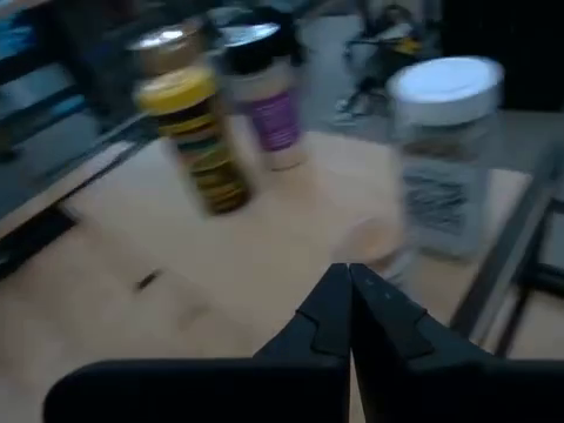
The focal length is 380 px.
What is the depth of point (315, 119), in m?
2.354
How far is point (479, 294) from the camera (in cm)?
17.2
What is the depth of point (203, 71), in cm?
26.3
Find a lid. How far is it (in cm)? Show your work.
Pixel: (443, 89)
Opposite edges: (395, 97), (499, 84)
Span in the image = sqrt((499 - 395)**2 + (97 - 84)**2) = 105 px
Physical span ~ 4.4 cm
Depth = focal length * physical span / span in the image = 380 * 4.4 / 105 = 15.9 cm
